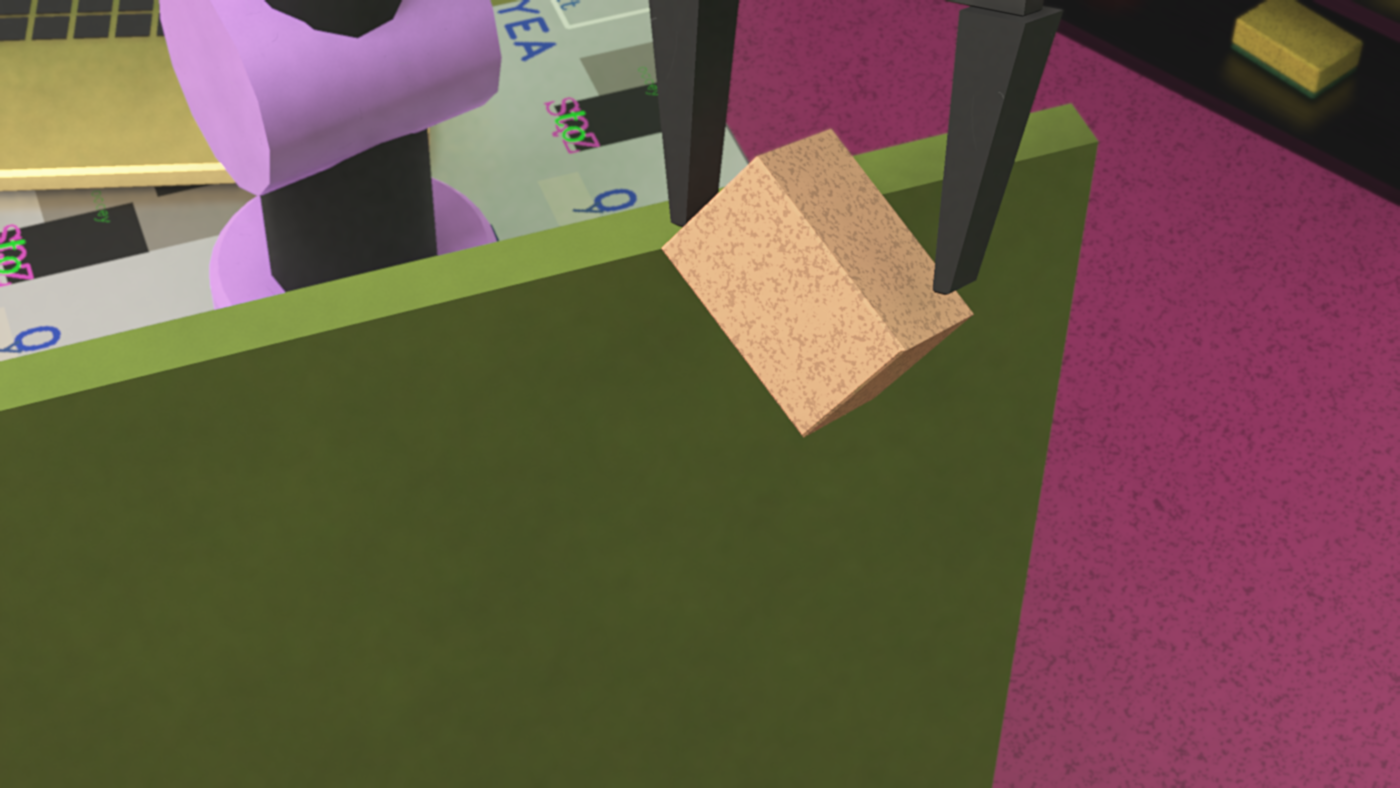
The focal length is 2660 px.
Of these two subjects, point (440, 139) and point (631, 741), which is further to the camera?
point (440, 139)

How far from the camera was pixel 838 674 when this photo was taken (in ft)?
3.347

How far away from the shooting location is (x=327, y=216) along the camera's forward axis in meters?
1.036

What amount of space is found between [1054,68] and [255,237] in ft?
4.766

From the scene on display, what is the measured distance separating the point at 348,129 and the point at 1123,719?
109.8 cm

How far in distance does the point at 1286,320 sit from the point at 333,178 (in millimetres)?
1357

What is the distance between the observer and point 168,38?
3.357 feet

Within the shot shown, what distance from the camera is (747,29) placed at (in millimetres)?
2475

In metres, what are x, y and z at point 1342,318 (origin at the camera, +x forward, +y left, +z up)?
(2.224, -0.538, 0.063)

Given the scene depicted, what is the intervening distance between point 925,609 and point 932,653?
30 millimetres

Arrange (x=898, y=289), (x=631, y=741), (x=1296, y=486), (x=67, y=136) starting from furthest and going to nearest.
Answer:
(x=1296, y=486)
(x=67, y=136)
(x=631, y=741)
(x=898, y=289)

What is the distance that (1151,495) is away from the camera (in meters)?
2.086

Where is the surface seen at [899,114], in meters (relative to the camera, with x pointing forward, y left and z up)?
(2.395, -0.180, 0.252)

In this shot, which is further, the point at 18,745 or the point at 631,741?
the point at 631,741

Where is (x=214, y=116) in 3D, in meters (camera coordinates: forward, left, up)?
(1.012, 0.185, 0.106)

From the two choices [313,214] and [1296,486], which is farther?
[1296,486]

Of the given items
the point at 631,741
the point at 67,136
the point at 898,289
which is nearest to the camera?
the point at 898,289

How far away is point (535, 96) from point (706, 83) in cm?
49.2

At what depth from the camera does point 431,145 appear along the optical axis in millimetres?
1197

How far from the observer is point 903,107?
2402mm

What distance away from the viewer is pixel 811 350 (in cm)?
72.2

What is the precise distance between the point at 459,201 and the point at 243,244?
92mm

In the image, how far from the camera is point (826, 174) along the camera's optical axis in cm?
73.3
